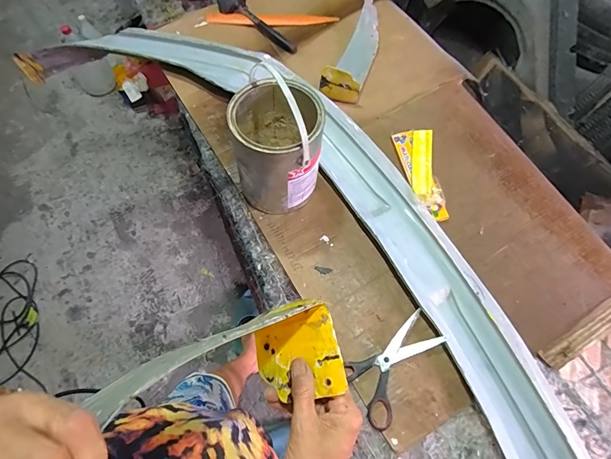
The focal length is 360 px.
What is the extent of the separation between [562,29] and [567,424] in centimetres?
148.7

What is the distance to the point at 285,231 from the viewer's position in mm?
730

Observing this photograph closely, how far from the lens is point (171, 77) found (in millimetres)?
883

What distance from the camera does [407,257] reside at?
0.69m

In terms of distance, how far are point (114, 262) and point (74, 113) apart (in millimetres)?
827

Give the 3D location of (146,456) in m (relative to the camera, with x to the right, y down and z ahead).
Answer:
(-0.147, 0.209, 0.322)

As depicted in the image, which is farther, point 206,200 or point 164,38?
point 206,200

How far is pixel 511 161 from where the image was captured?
80.1cm

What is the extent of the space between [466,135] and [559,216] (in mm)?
254

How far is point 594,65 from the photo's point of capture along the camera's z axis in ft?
4.90

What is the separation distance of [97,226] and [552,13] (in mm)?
2006

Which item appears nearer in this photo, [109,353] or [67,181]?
[109,353]

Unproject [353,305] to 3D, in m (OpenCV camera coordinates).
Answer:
(0.089, 0.141, 0.666)

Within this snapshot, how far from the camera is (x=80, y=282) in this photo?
1415 mm

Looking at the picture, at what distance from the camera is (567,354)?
621 mm

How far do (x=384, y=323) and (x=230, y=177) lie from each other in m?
0.44

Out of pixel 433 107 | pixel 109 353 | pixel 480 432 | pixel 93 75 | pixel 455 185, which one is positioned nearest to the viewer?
pixel 480 432

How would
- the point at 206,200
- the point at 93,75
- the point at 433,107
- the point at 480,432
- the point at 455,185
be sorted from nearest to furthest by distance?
the point at 480,432, the point at 455,185, the point at 433,107, the point at 206,200, the point at 93,75

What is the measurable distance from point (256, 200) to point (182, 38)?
51.8cm

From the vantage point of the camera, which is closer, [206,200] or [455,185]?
[455,185]

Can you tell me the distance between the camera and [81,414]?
0.519 ft

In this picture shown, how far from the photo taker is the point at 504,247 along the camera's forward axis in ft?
2.31

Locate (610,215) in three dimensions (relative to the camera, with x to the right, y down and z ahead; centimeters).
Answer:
(110.0, -5.1, 132.2)
